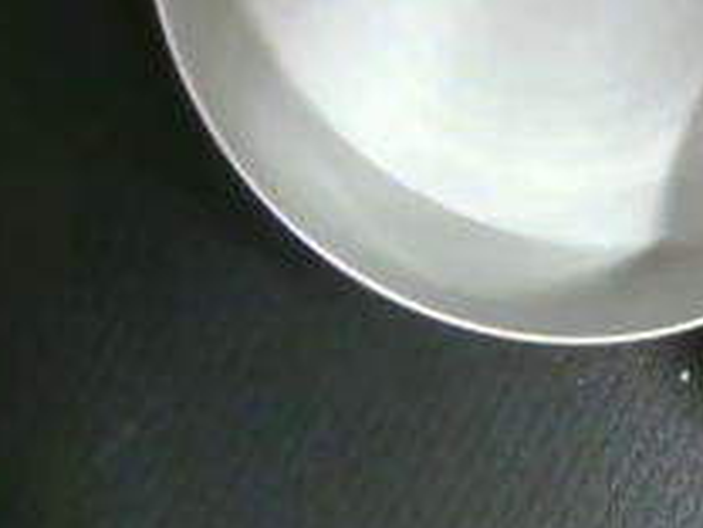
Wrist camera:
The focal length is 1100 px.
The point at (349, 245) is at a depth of 24.4 cm.
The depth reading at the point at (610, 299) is 25.5 cm.
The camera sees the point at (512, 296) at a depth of 25.3 cm.
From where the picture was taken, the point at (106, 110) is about 24.8 cm away.
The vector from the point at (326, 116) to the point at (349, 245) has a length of 3.1 cm.
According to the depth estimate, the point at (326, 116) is 25.3 cm from the camera.
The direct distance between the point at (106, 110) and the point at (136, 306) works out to 4.4 cm.
